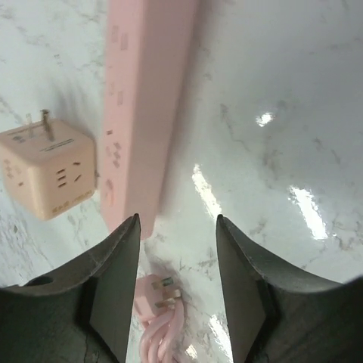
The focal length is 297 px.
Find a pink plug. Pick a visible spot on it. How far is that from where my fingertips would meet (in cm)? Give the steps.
Where the fingertips would meet: pixel (177, 223), depth ≈ 14.9 cm
Pink plug: pixel (156, 291), depth ≈ 24.9 cm
Ahead = object depth - fingertip depth = 24.9 - 14.9 = 10.0 cm
Right of the fingertips ≈ -1.9 cm
Down from the fingertips ≈ 7.1 cm
Distance = √(ahead² + right² + down²) = √(10.0² + (-1.9)² + 7.1²) = 12.4 cm
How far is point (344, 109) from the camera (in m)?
0.127
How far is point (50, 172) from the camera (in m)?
0.213
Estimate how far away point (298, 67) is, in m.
0.130
